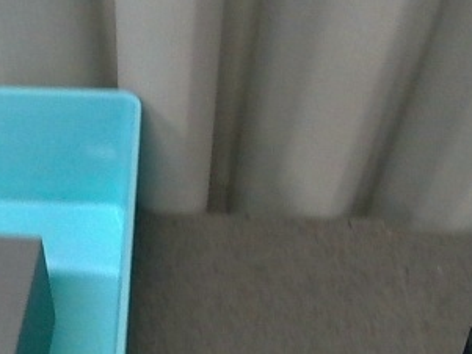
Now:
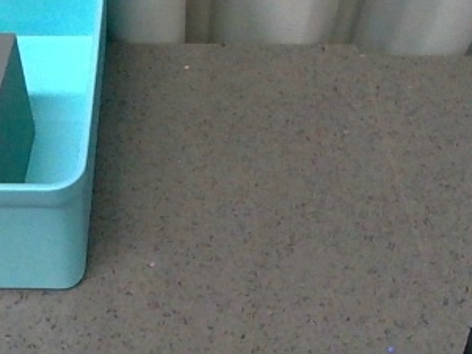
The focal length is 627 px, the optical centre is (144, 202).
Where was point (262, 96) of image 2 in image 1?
[289, 279]
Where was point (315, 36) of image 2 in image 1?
[340, 209]
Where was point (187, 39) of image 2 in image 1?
[209, 208]
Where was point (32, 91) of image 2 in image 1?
[53, 271]
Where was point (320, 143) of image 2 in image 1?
[350, 338]
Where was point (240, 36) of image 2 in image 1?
[264, 204]
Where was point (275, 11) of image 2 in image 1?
[300, 186]
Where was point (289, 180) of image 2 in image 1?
out of view
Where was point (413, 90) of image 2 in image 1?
[443, 274]
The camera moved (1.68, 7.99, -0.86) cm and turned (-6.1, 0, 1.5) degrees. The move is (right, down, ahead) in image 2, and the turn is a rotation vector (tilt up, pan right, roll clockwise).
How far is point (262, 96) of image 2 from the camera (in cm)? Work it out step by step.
In image 1: (289, 279)
Lens distortion: small
Without the rotation = (289, 279) rotated by (6.1, 0, -1.5) degrees = (289, 208)
Disparity in y = 208 - 96 = 112 px
Pixels from centre = 208 - 202 = 6 px
Depth = (focal length · move down - pixels from centre · move ahead) / disparity = (627 · 7.99 - 6 · (-0.86)) / 112 = (5009.73 - (-5.16)) / 112 = 5014.89 / 112 = 44.8 cm
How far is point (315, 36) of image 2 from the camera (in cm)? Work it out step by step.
In image 1: (340, 209)
Lens distortion: small
Without the rotation = (340, 209) rotated by (6.1, 0, -1.5) degrees = (340, 137)
Disparity in y = 137 - 36 = 101 px
Pixels from centre = 137 - 202 = -65 px
Depth = (focal length · move down - pixels from centre · move ahead) / disparity = (627 · 7.99 - (-65) · (-0.86)) / 101 = (5009.73 - 55.9) / 101 = 4953.83 / 101 = 49.0 cm
